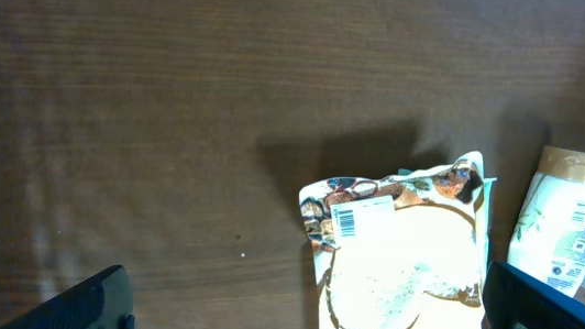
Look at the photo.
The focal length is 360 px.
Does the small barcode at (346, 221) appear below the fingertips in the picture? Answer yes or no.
no
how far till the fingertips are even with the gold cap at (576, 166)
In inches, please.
7.8 in
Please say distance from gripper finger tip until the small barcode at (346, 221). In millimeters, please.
188 mm
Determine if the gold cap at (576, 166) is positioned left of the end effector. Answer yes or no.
no
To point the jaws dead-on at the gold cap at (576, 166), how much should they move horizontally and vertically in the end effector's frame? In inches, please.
9.0 in right / 2.7 in down
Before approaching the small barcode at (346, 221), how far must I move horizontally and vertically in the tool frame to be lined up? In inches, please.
1.1 in right / 3.8 in down
